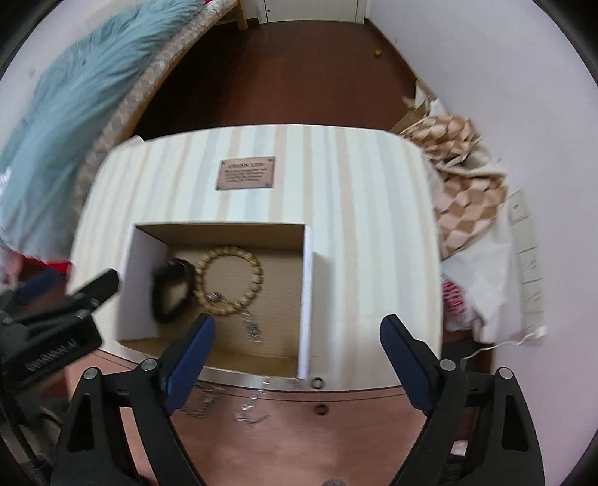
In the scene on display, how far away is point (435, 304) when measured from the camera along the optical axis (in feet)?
0.75

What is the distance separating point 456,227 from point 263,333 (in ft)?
1.82

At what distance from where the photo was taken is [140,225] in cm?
19.1

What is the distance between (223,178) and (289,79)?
1047mm

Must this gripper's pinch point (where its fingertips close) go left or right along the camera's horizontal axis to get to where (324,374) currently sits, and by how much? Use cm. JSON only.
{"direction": "right", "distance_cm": 2.7}

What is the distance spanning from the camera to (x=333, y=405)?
0.20 metres

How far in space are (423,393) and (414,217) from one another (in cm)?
23.6

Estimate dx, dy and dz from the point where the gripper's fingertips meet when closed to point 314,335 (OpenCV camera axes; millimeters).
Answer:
(16, 46, 97)

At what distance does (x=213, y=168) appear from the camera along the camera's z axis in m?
0.28

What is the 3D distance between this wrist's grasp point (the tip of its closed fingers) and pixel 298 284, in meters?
0.11

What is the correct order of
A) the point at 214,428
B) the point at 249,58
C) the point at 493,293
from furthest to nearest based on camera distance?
the point at 249,58 > the point at 493,293 > the point at 214,428

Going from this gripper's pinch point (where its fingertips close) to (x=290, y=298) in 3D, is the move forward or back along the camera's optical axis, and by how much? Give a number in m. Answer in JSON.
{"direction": "forward", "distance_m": 0.106}

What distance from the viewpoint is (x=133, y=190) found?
28.3 centimetres

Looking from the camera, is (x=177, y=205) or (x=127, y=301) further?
(x=177, y=205)

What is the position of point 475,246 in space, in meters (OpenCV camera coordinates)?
(0.515, -0.023, 0.524)

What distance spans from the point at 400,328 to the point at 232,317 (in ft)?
0.60

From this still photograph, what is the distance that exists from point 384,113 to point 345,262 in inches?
38.01

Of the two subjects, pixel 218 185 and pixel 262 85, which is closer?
pixel 218 185

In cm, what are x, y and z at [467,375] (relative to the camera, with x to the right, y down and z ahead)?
(6.1, 4.4, 5.8)

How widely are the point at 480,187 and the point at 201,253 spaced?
2.235 feet

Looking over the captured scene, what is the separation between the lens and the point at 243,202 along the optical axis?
0.27 meters

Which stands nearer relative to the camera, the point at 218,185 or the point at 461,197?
the point at 218,185

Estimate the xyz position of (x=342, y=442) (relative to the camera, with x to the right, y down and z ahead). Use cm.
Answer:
(5.1, 21.1, 19.2)

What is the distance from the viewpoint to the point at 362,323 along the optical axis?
0.745ft

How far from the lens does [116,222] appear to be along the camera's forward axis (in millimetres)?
271

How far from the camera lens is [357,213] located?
0.26m

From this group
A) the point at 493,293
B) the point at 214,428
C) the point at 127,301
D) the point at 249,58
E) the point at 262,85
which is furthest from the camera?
the point at 249,58
